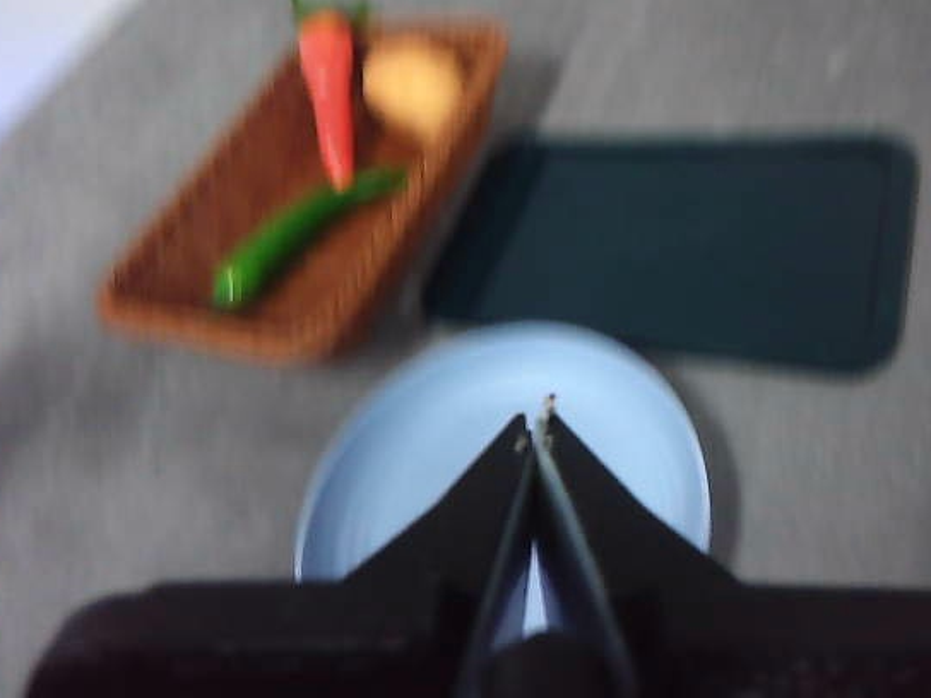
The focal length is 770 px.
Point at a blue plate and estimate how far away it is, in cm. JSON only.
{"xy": [421, 443], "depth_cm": 42.1}
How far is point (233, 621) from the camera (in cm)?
5.4
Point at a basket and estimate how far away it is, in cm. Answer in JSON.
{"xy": [182, 279], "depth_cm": 51.8}
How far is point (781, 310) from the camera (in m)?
0.397
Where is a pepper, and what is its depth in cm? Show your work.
Location: (302, 235)
Endpoints: (210, 296), (382, 166)
Apparent size = √((382 − 210)² + (296 − 166)²) = 216 px
Actual size ≈ 14.5 cm
Distance from the camera = focal length × actual size ÷ apparent size = 770 × 14.5 ÷ 216 = 51.7 cm
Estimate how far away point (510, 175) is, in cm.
52.2
